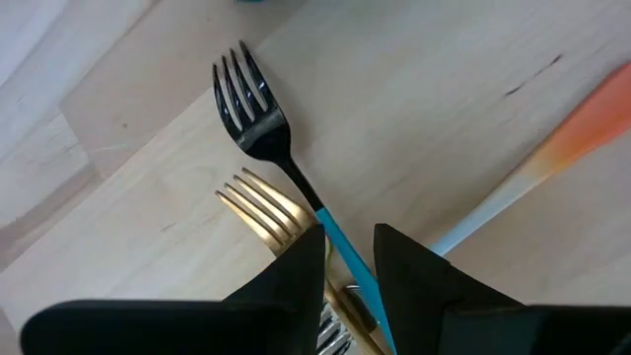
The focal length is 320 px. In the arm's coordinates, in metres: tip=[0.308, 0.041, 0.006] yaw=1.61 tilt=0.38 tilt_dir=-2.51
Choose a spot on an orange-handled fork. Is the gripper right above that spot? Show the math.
Orange-handled fork: at (596, 122)
Spot straight below the gripper: (354, 226)
Offset right in the image: about 0.082 m
Offset up in the image: about 0.039 m
Image right, in the arm's axes = (cos(yaw), sin(yaw)) = (cos(1.61), sin(1.61)) = (-0.039, 0.999)
Image up, in the arm's axes = (-sin(yaw), cos(yaw)) = (-0.999, -0.039)
Move = offset right * image right + offset up * image up = 0.082 * (-0.039, 0.999) + 0.039 * (-0.999, -0.039) = (-0.042, 0.080) m
New position = tip + move = (0.308, 0.041) + (-0.042, 0.080) = (0.266, 0.121) m
Length of the move = sqrt((-0.042)^2 + 0.080^2) = 0.090 m
Lined up (within 0.02 m)? 0.090 >= 0.02, so no
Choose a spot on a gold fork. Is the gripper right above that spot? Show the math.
Gold fork: at (279, 225)
Spot straight below the gripper: (354, 226)
Offset right in the image: about -0.030 m
Offset up in the image: about 0.000 m
Image right, in the arm's axes = (cos(yaw), sin(yaw)) = (cos(1.61), sin(1.61)) = (-0.039, 0.999)
Image up, in the arm's axes = (-sin(yaw), cos(yaw)) = (-0.999, -0.039)
Move = offset right * image right + offset up * image up = -0.030 * (-0.039, 0.999) + 0.000 * (-0.999, -0.039) = (0.001, -0.030) m
New position = tip + move = (0.308, 0.041) + (0.001, -0.030) = (0.309, 0.011) m
Length of the move = sqrt(0.001^2 + (-0.030)^2) = 0.030 m
Lined up (within 0.02 m)? 0.030 >= 0.02, so no
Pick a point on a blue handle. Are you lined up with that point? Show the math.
Blue handle: at (358, 267)
Spot straight below the gripper: (354, 226)
Offset right in the image: about 0.002 m
Offset up in the image: about -0.015 m
Image right, in the arm's axes = (cos(yaw), sin(yaw)) = (cos(1.61), sin(1.61)) = (-0.039, 0.999)
Image up, in the arm's axes = (-sin(yaw), cos(yaw)) = (-0.999, -0.039)
Move = offset right * image right + offset up * image up = 0.002 * (-0.039, 0.999) + (-0.015) * (-0.999, -0.039) = (0.015, 0.003) m
New position = tip + move = (0.308, 0.041) + (0.015, 0.003) = (0.323, 0.044) m
Length of the move = sqrt(0.015^2 + 0.003^2) = 0.015 m
Lined up (within 0.02 m)? 0.015 < 0.02, so yes
